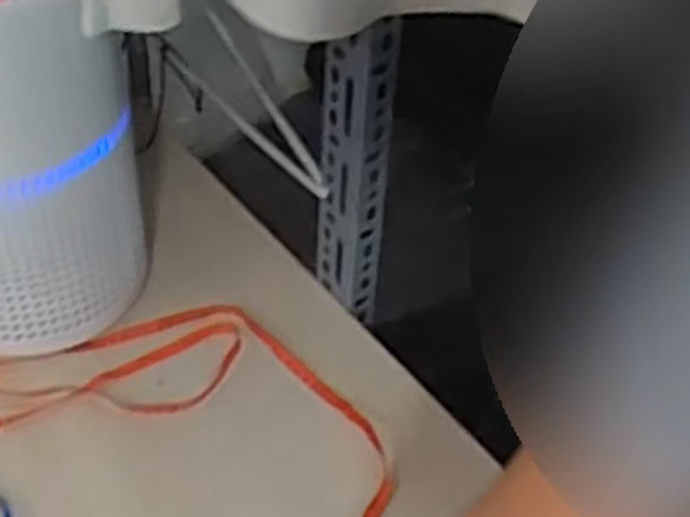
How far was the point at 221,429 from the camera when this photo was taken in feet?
2.56

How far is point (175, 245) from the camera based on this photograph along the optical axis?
911 millimetres

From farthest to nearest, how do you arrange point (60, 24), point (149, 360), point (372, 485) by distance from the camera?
point (149, 360), point (372, 485), point (60, 24)

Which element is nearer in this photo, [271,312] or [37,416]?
[37,416]

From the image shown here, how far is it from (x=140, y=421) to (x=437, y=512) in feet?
0.77

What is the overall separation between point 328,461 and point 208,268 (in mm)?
223

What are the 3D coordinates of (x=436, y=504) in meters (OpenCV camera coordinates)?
(0.064, 0.175, 0.726)

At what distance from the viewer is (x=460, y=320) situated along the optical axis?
1019 millimetres

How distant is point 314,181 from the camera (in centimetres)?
84.5

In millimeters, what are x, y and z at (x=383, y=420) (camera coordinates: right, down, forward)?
(29, 123, 781)

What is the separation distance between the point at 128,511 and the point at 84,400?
107 millimetres

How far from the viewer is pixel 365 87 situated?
2.436ft

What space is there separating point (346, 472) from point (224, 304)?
19.6 centimetres

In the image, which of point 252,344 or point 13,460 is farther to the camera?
point 252,344

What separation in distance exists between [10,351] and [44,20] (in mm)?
285

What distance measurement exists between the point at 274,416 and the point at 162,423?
8.5 centimetres

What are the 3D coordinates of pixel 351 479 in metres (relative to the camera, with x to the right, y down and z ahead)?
(0.005, 0.161, 0.748)

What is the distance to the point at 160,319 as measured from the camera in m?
0.85

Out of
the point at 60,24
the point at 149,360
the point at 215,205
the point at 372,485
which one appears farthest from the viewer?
the point at 215,205

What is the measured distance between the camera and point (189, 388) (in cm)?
80.5

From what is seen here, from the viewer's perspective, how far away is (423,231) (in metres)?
1.01

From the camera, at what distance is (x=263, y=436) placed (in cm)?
77.8
